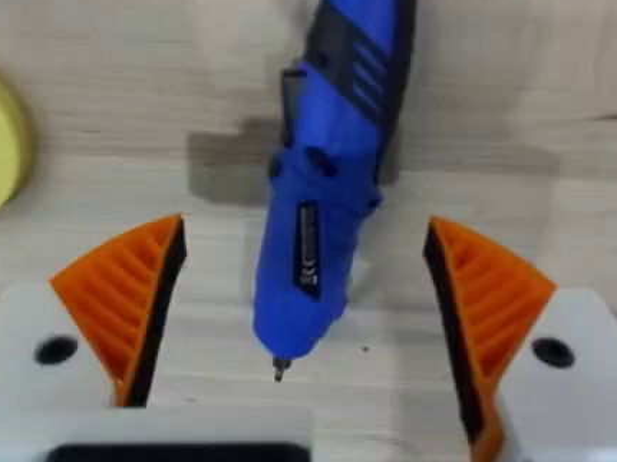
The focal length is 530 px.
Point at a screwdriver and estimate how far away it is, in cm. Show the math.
Location: (320, 203)
Opposite edges: (276, 154), (379, 177)
Span in pixels = sqrt((379 - 276)^2 + (177 - 154)^2) = 106 px
Actual span: about 5.0 cm
Depth = focal length * actual span / span in pixels = 530 * 5.0 / 106 = 25.0 cm
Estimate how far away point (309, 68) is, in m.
0.231
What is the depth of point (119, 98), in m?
0.271
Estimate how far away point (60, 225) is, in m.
0.301
